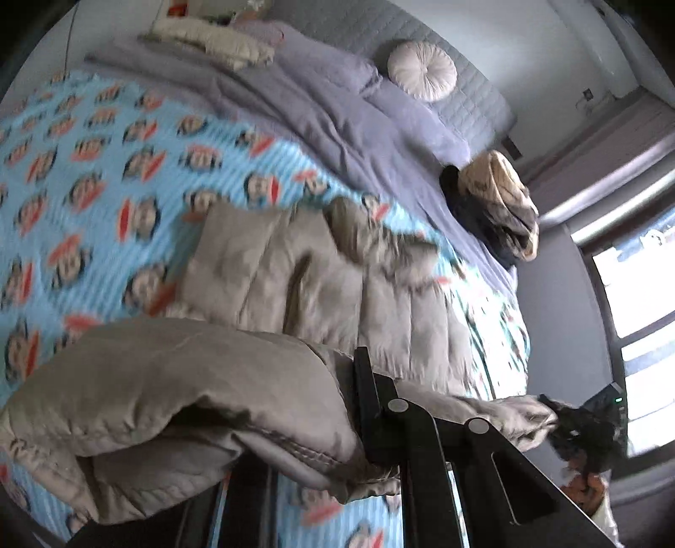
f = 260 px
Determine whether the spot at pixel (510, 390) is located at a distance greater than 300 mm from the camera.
Yes.
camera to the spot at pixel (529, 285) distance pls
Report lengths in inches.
47.2 in.
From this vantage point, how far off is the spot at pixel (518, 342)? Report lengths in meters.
0.715 m.
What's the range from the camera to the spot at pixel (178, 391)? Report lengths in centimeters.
6.3 cm.
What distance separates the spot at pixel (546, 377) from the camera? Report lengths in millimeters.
881 mm.
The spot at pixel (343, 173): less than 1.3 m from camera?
Yes.
